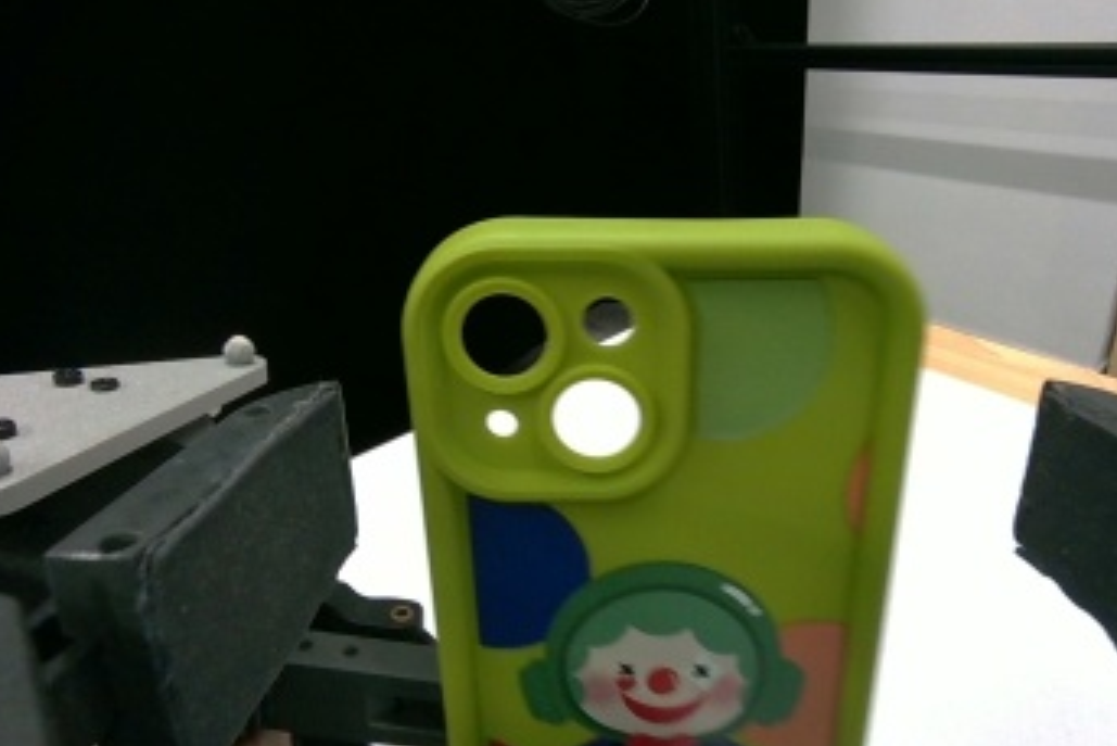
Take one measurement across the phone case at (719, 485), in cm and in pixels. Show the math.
True size: about 7.4 cm
Endpoints: (421, 485), (900, 485)
Size in the image = 900 - 421 = 479 px
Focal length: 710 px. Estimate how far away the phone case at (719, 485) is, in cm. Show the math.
Depth = focal length * true size / size in the image = 710 * 7.4 / 479 = 11.0 cm
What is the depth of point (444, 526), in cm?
11.1
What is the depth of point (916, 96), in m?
1.450
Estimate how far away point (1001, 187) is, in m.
1.392
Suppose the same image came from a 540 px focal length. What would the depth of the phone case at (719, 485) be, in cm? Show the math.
Depth = focal length * true size / size in the image = 540 * 7.4 / 479 = 8.3 cm
